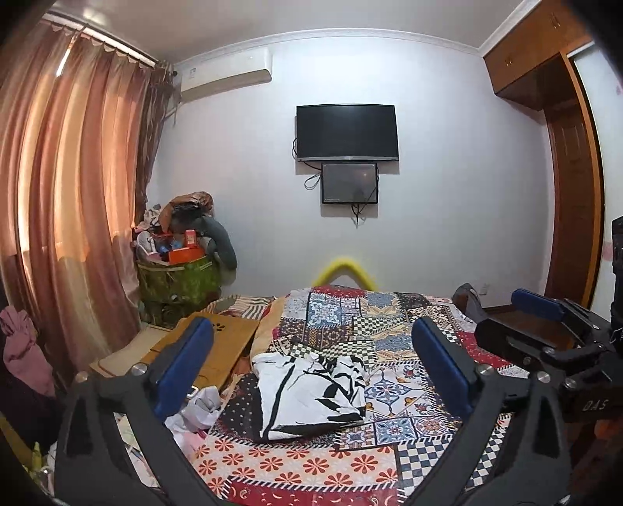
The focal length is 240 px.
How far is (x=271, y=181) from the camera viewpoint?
5.744ft

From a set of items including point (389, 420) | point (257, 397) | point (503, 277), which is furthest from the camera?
point (503, 277)

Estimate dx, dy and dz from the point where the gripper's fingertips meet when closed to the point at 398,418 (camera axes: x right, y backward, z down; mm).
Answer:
(156, -205, 268)

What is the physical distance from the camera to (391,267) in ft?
5.81

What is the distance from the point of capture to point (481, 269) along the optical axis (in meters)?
1.70

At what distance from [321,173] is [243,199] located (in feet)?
2.10

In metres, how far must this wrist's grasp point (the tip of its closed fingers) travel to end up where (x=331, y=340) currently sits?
0.73

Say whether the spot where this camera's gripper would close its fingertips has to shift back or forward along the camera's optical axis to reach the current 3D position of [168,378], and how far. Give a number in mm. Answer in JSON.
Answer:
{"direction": "back", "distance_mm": 59}

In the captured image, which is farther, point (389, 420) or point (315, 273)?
point (315, 273)

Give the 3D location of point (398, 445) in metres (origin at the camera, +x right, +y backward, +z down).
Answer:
(0.134, -0.264, 0.303)

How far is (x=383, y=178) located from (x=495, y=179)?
1053 millimetres

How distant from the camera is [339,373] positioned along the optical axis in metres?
0.52

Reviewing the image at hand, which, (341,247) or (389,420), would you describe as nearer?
(389,420)

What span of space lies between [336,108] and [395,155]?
1.817 feet

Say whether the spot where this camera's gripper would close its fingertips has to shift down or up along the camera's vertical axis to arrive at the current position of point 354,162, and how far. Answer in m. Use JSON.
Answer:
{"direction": "up", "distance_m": 0.672}

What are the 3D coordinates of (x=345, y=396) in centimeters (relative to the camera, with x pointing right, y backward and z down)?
(6.8, -42.9, 30.1)

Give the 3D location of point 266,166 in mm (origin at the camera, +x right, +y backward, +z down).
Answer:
(-354, -1735, -652)

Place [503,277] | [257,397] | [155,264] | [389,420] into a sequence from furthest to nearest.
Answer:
[503,277]
[155,264]
[257,397]
[389,420]

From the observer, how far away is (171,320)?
160.8 cm

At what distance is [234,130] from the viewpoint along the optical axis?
5.614 feet

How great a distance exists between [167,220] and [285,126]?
118.1cm

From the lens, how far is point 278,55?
1539 mm

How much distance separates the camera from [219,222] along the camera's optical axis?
1.85 meters

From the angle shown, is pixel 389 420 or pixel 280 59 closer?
pixel 389 420

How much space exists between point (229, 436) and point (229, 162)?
185.5cm

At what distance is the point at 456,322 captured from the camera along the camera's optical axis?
0.80 m

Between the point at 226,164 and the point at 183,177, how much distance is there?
445 mm
